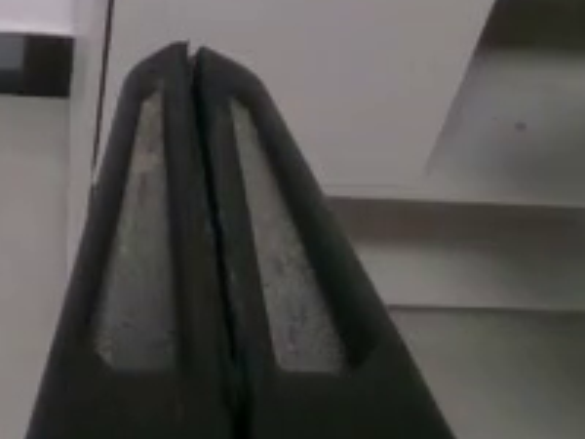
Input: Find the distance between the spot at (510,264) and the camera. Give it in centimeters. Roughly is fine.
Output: 99 cm.
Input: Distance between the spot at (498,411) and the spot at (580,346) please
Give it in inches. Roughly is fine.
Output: 5 in.
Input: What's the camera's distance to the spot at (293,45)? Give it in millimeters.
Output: 672 mm.
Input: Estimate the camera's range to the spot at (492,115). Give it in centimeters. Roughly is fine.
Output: 91 cm.
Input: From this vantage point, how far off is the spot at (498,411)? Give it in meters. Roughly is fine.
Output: 0.89 m.
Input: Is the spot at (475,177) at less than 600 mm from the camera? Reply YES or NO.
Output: NO.
